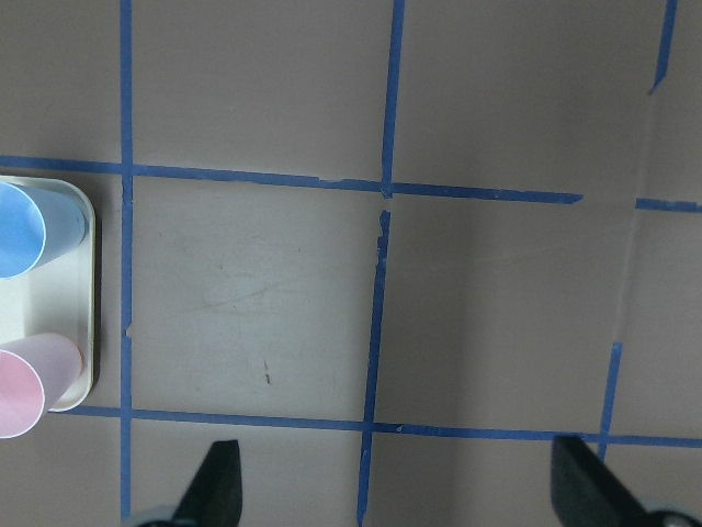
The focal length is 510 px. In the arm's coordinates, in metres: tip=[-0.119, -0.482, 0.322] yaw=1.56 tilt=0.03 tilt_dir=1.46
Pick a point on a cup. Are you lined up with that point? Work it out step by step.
Cup: at (40, 365)
Going straight down, the gripper lands at: (360, 285)
Offset right in the image ≈ -0.268 m
Offset up in the image ≈ -0.049 m
Image right, in the arm's axes = (cos(yaw), sin(yaw)) = (cos(1.56), sin(1.56)) = (0.011, 1.000)
Image up, in the arm's axes = (-sin(yaw), cos(yaw)) = (-1.000, 0.011)
Move = offset right × image right + offset up × image up = -0.268 × (0.011, 1.000) + (-0.049) × (-1.000, 0.011) = (0.046, -0.269) m
Target = tip + move = (-0.119, -0.482) + (0.046, -0.269) = (-0.073, -0.751) m
Distance to move = √(0.046² + (-0.269)²) = 0.273 m
Lined up (within 0.02 m)? 0.273 ≥ 0.02, so no
